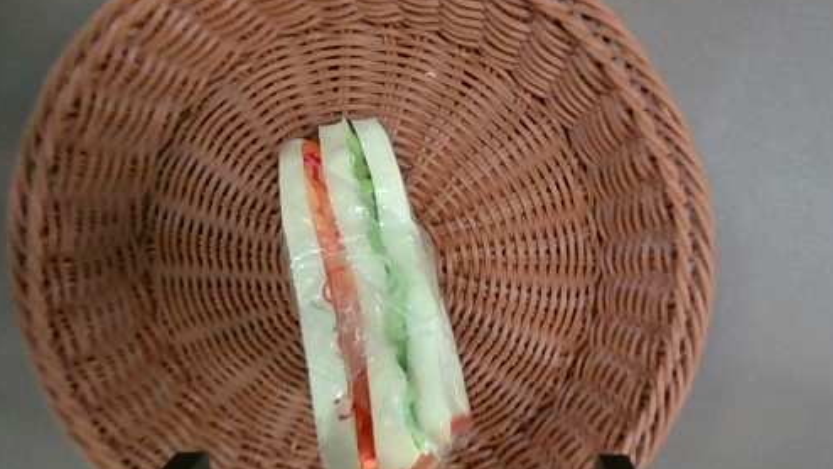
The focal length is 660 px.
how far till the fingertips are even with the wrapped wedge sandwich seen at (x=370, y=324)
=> 7.1cm
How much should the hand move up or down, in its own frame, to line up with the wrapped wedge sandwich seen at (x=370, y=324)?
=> up by 1.7cm
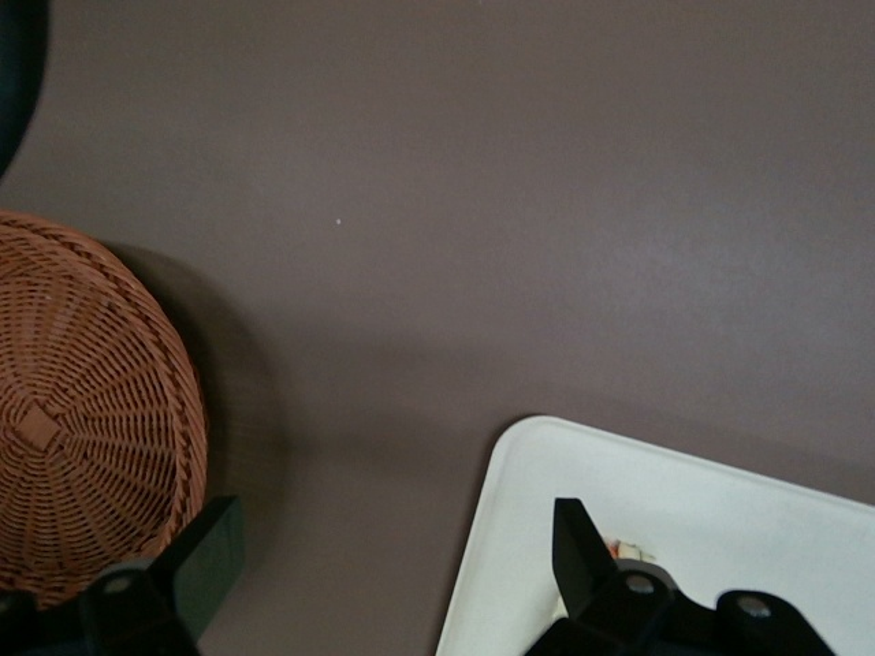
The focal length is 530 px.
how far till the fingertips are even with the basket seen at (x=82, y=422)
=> 19.8cm
